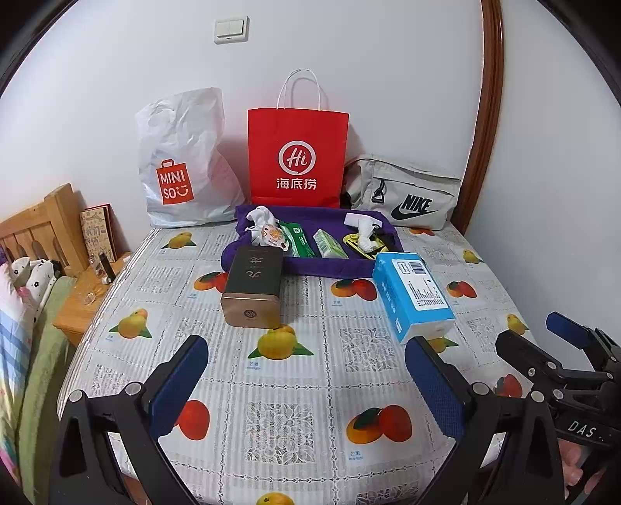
Which of the white pouch at (x=256, y=221) or the spot at (x=403, y=205) is the shorter distance from the camera?
=> Closer: the white pouch at (x=256, y=221)
For the purple cloth tray at (x=311, y=268) and the spot at (x=356, y=86), whose distance to the camera is larger?
=> I think the spot at (x=356, y=86).
From where this photo was taken, how far away is the red paper bag at (x=297, y=155)?
=> 50.6 cm from the camera.
From the camera's point of view, is the grey Nike bag at (x=404, y=196) or the dark green tin at (x=254, y=286) farther away?
=> Farther: the grey Nike bag
Is the blue tissue pack at (x=412, y=294) nearer the camera than the spot at (x=318, y=152), or is it the reverse?
=> the blue tissue pack at (x=412, y=294)
Tell me which of the fruit-print tablecloth at (x=295, y=392) and the white MINISO bag at (x=183, y=163) sits nearer to the lens.
=> The fruit-print tablecloth is closer.
Please tell me the depth of the spot at (x=262, y=87) as seen from the camera.
=> Depth: 48.5 cm.
Work out how far the spot at (x=366, y=99) is from the camera's viewpoint.
=> That's 52.3 cm.
